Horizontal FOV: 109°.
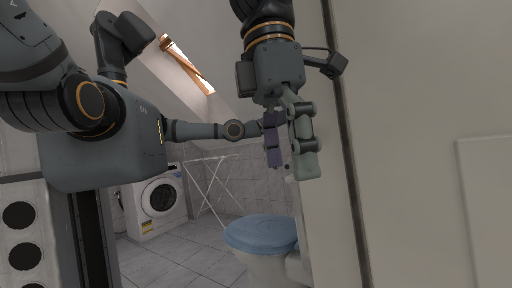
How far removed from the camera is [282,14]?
206mm

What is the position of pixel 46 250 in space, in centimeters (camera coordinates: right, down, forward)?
(-44.6, 22.7, 39.4)

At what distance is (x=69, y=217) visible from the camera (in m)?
0.439

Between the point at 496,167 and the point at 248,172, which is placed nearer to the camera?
the point at 496,167

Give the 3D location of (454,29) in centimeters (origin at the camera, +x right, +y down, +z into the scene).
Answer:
(25.8, -14.9, 24.1)

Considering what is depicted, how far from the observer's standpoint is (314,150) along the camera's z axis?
163 millimetres

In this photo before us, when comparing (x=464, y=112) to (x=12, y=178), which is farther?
(x=12, y=178)

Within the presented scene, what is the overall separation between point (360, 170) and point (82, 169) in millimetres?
532

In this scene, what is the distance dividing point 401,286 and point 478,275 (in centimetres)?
9.7

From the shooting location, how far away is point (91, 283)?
1.555ft

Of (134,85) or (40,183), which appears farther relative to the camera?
(134,85)

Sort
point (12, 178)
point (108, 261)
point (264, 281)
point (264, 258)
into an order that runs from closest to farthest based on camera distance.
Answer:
point (12, 178)
point (108, 261)
point (264, 258)
point (264, 281)

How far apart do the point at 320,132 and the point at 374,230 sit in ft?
0.648

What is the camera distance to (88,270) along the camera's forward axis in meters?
0.471

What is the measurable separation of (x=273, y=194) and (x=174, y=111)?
1.525 meters

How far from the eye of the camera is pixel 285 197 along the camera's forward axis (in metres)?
2.059

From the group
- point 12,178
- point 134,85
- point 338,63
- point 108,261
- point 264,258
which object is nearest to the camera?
point 338,63

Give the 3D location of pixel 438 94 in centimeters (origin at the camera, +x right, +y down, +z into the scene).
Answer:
(25.1, -6.8, 25.4)

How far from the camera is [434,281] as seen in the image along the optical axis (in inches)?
10.76

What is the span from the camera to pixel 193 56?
58.86 inches

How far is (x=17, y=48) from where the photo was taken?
0.694 ft

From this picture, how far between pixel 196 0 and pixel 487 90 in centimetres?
140.1

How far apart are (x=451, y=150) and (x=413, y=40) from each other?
16.2 centimetres
